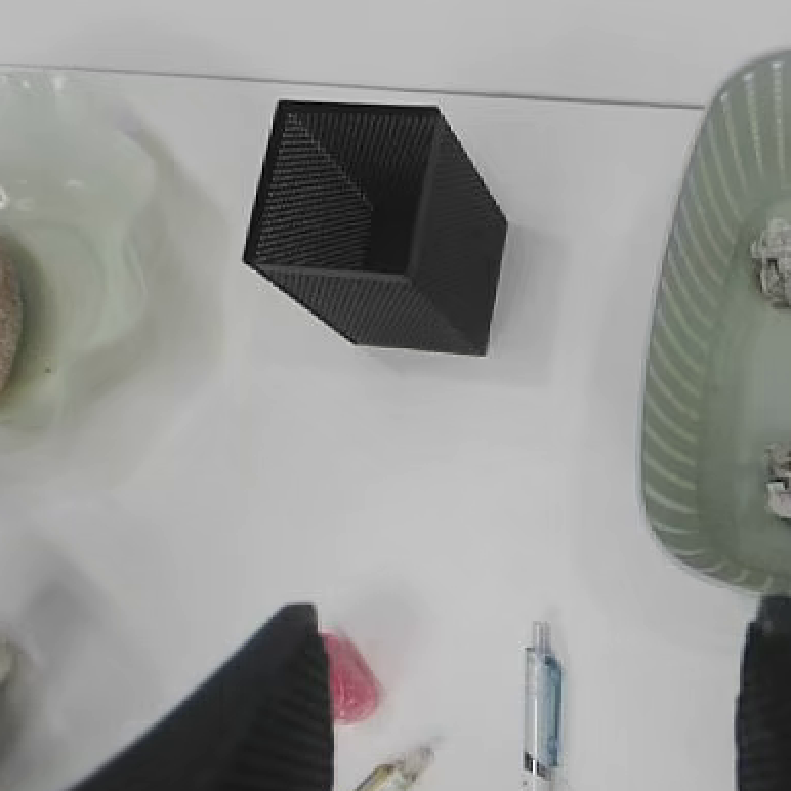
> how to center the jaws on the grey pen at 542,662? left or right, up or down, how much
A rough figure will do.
1 cm to the right and 21 cm down
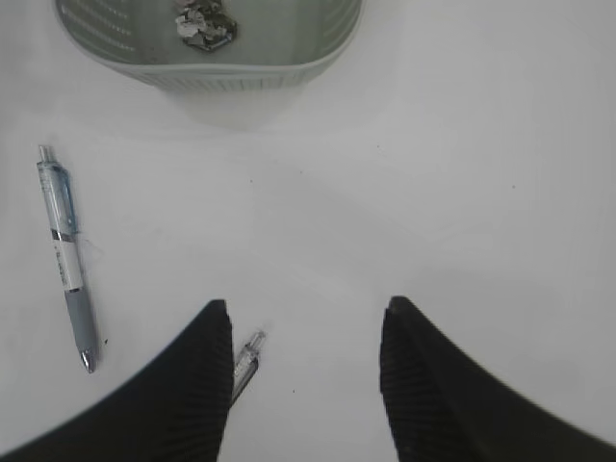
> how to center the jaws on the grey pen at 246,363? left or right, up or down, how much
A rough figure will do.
4 cm to the left and 15 cm down
